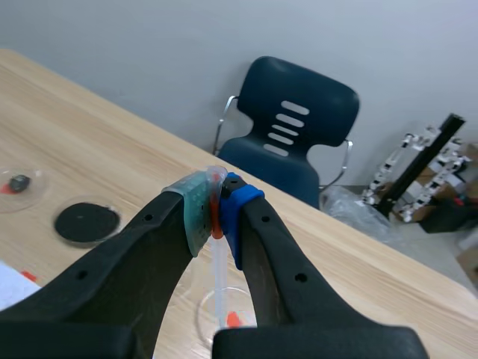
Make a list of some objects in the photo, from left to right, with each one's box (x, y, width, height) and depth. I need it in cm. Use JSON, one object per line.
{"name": "clear petri dish", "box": [0, 168, 48, 45], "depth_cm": 42.5}
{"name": "red plastic piece", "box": [0, 184, 16, 10], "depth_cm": 41.9}
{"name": "black round disc", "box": [54, 203, 66, 40], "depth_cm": 41.3}
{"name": "clear petri dish", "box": [195, 286, 62, 63], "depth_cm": 39.7}
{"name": "dark blue chair", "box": [213, 56, 146, 152], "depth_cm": 113.3}
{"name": "red plastic piece", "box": [226, 312, 17, 16], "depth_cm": 37.8}
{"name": "clear plastic bag", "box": [321, 186, 82, 63], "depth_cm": 169.0}
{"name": "cardboard box", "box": [418, 165, 23, 12], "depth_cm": 184.2}
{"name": "cardboard box", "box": [433, 182, 25, 18], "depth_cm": 178.9}

